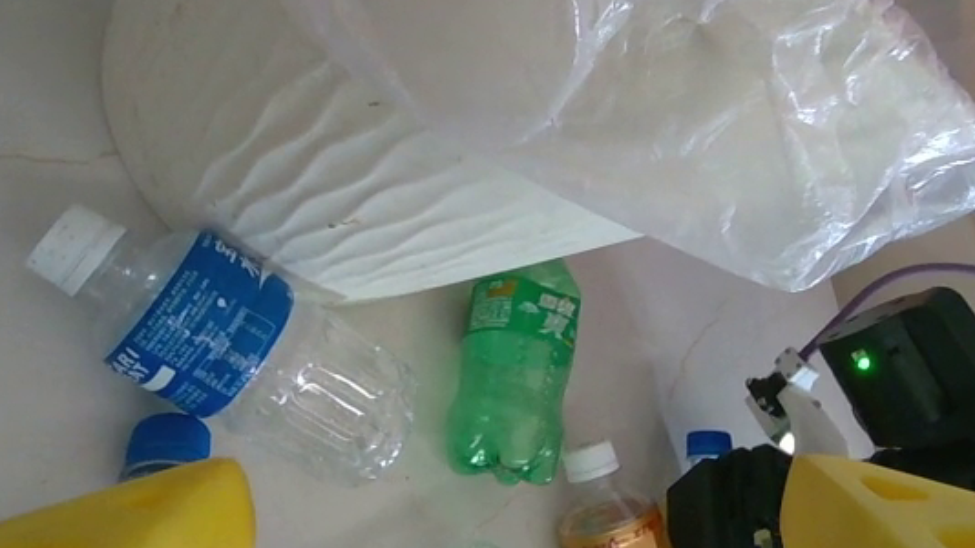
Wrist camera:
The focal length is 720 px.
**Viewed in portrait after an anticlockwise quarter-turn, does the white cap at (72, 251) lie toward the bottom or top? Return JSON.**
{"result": "bottom"}

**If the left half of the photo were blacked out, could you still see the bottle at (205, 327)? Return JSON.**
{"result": "no"}

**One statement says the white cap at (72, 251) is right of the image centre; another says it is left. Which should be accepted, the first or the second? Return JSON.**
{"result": "the second"}

